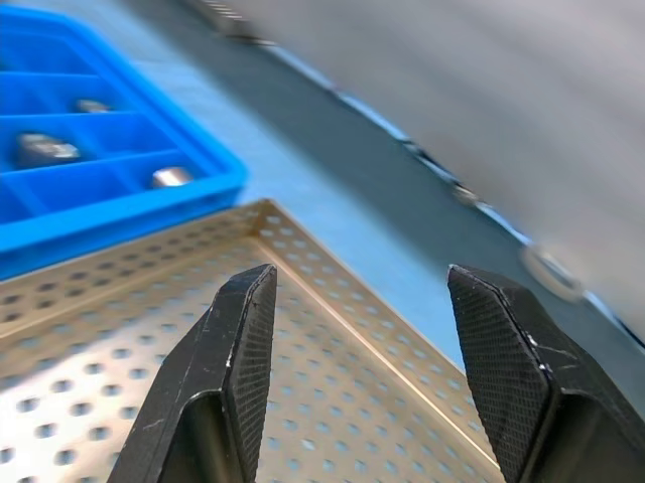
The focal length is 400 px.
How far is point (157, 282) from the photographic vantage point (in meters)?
0.25

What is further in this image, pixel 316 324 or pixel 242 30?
pixel 242 30

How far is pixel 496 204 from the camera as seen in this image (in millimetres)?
527

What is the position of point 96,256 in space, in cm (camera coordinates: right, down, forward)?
(-11.2, 0.5, 19.8)

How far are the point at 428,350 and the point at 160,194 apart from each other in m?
0.20

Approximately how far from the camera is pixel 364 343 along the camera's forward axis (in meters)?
0.28

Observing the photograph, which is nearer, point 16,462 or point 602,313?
point 16,462

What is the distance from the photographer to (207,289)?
0.26 meters

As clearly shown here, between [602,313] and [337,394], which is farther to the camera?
[602,313]

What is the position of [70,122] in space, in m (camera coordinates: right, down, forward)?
(-0.170, -0.084, 0.266)

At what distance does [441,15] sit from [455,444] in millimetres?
473

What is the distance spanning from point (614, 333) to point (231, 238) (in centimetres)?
46.8

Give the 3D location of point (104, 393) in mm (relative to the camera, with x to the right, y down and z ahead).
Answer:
(-103, 71, 188)

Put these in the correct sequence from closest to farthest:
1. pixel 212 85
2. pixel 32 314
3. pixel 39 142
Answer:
pixel 32 314 → pixel 39 142 → pixel 212 85

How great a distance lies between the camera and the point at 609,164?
1.434 ft

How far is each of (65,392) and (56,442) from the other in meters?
0.02

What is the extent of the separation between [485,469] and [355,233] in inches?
8.13

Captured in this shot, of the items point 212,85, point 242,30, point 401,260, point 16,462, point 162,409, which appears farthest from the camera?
point 242,30

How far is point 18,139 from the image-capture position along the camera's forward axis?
241mm

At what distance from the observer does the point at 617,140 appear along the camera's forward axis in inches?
16.75

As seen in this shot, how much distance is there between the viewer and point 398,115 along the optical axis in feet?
1.84

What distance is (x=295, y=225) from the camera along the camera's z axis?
29.6 cm

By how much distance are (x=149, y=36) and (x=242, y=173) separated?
1.162ft
